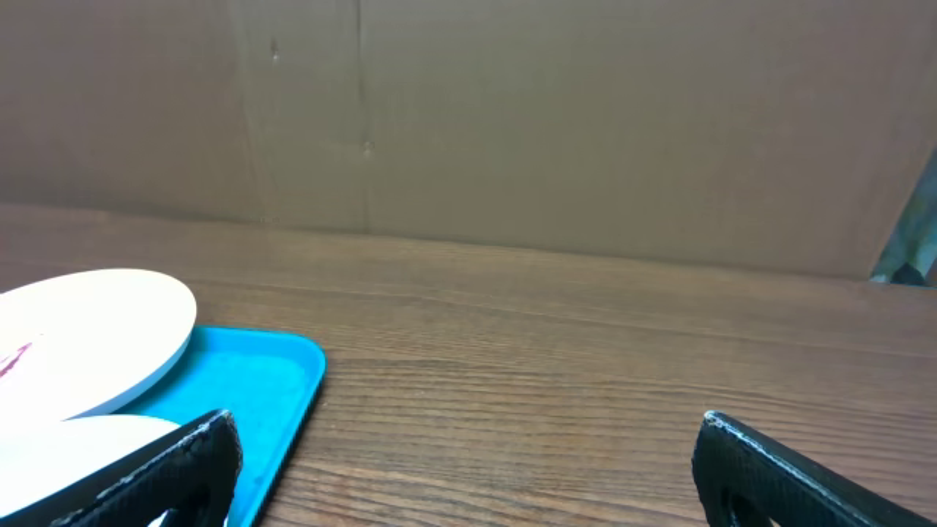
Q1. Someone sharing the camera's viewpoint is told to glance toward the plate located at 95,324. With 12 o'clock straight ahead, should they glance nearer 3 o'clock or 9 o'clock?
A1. 9 o'clock.

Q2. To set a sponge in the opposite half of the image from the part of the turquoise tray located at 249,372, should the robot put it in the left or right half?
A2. Right.

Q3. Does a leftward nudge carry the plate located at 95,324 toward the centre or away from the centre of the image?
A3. Away from the centre.

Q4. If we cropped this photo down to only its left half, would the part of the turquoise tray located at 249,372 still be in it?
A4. Yes.

